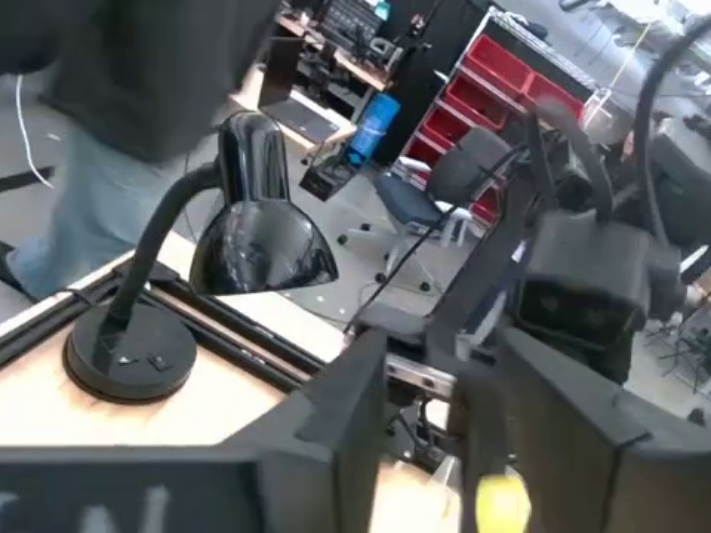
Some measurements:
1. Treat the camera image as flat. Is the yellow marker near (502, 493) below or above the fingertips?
below
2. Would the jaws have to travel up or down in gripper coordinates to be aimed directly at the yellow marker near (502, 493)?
down
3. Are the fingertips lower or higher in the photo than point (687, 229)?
lower
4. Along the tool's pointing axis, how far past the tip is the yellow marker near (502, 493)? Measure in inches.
1.5 in
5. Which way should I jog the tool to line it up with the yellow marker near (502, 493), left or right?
right
